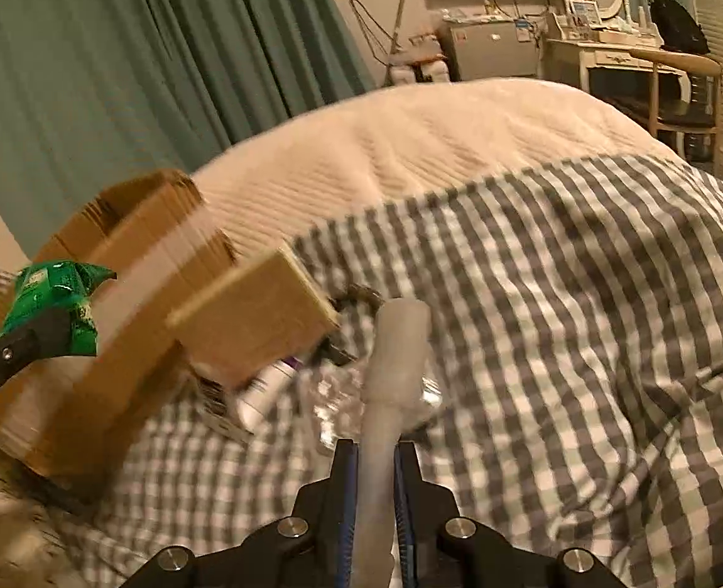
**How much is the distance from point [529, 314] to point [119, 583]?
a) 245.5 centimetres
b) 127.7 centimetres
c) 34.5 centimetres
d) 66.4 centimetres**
c) 34.5 centimetres

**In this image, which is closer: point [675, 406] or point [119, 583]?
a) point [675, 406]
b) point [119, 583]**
a) point [675, 406]

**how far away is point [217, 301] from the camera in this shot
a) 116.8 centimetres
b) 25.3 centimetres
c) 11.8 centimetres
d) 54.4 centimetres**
b) 25.3 centimetres

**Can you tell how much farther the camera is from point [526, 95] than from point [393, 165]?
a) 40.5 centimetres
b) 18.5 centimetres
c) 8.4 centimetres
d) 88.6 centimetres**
c) 8.4 centimetres

